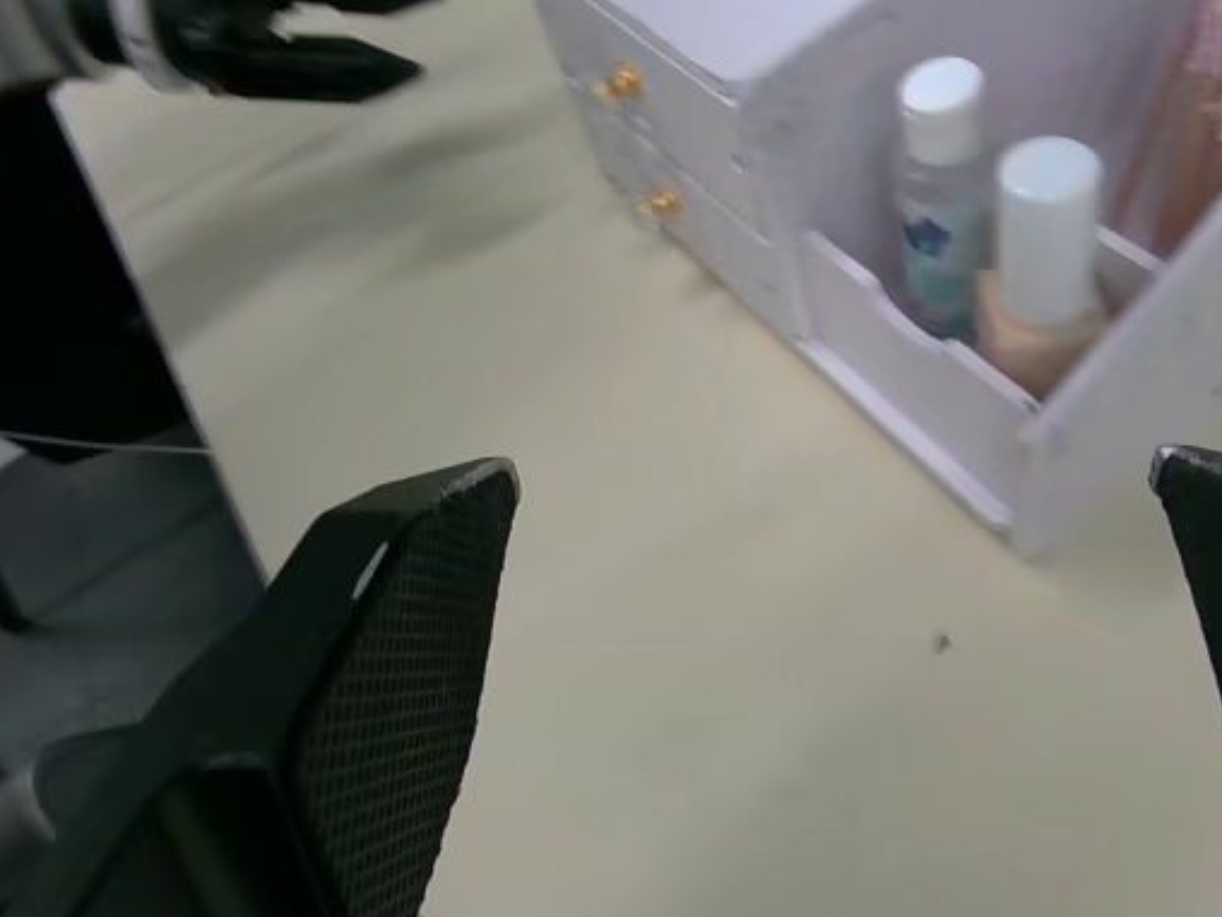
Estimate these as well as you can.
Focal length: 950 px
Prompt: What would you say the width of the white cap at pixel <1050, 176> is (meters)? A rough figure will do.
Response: Approximately 0.02 m

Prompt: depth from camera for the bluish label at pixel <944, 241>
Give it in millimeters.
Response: Approximately 282 mm

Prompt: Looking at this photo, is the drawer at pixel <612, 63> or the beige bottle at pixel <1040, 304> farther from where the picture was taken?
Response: The drawer

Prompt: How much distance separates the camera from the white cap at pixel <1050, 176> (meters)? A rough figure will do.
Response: Approximately 0.22 m

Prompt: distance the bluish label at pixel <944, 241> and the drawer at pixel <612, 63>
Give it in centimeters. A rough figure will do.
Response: Approximately 14 cm

